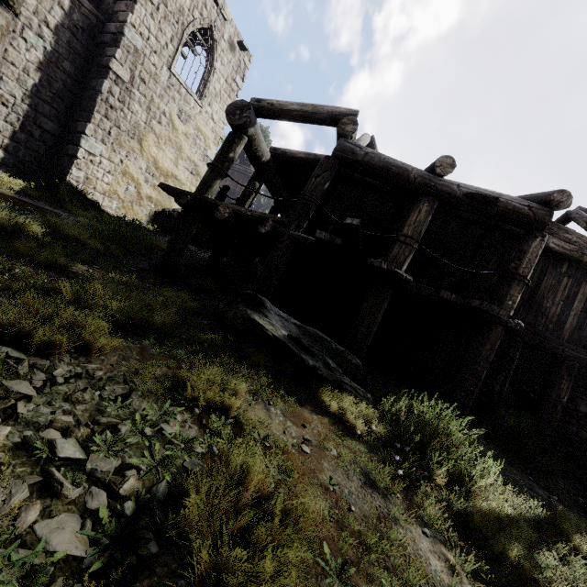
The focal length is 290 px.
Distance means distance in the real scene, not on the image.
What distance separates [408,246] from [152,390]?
531 cm

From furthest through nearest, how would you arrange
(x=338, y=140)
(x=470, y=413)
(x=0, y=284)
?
(x=470, y=413)
(x=338, y=140)
(x=0, y=284)

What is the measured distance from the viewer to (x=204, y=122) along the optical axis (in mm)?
14430

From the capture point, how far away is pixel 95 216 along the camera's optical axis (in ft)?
30.5

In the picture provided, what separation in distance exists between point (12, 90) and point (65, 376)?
38.7 ft

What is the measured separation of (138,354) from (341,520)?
2597mm

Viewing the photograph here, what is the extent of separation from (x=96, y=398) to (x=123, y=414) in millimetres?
261

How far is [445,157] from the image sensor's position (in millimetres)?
6090

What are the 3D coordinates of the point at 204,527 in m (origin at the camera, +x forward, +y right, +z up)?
(1.65, -0.50, -1.32)

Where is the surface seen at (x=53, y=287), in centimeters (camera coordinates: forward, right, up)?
(361, -295, 7)

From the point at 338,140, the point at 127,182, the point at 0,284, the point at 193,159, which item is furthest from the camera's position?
the point at 193,159

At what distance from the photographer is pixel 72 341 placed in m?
2.73

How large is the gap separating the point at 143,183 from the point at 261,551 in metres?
13.9

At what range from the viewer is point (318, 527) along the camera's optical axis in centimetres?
227

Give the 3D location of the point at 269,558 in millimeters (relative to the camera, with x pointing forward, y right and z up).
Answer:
(1613, -134, -1454)

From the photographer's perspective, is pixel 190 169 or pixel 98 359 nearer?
pixel 98 359

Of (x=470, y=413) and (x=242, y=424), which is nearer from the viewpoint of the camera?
(x=242, y=424)

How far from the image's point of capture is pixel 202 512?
5.82ft

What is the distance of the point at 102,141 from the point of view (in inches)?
419

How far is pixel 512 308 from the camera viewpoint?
229 inches

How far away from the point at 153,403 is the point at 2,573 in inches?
57.0

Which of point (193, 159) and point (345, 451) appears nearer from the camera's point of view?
point (345, 451)

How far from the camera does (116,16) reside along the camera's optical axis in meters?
10.3
